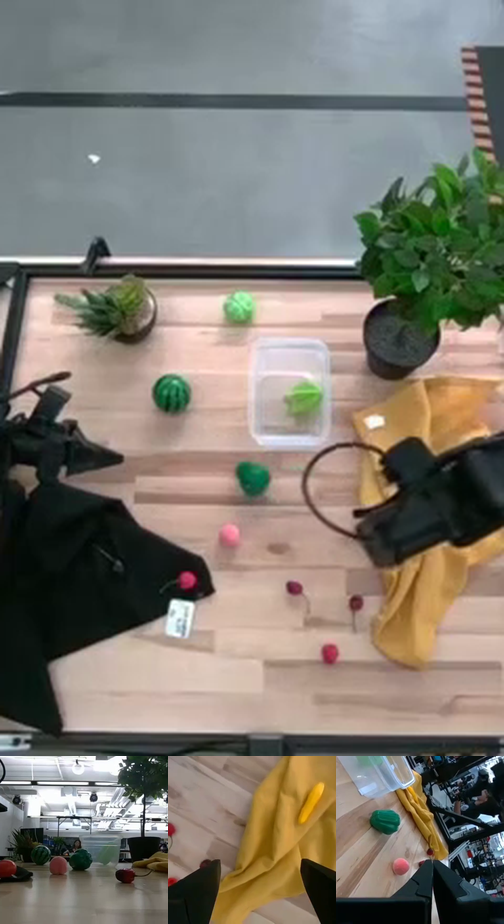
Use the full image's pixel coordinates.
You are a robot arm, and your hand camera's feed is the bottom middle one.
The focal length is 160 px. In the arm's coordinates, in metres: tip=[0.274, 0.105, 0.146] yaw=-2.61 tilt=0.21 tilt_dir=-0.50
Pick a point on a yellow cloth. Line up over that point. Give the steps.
Yellow cloth: pixel (330, 843)
Going straight down, the gripper lands at: (263, 835)
Error right in the image ≈ 0.111 m
Error up in the image ≈ -0.014 m
Image right, in the arm's axes = (cos(yaw), sin(yaw)) = (cos(-2.61), sin(-2.61)) = (-0.862, -0.507)
Image up, in the arm's axes = (-sin(yaw), cos(yaw)) = (0.507, -0.862)
Move = error right × image right + error up × image up = 0.111 × (-0.862, -0.507) + (-0.014) × (0.507, -0.862) = (-0.103, -0.044) m
New position = tip + move = (0.274, 0.105) + (-0.103, -0.044) = (0.171, 0.061) m
Distance to move = √((-0.103)² + (-0.044)²) = 0.112 m
Lined up before the move (within 0.02 m)? 0.112 ≥ 0.02, so no
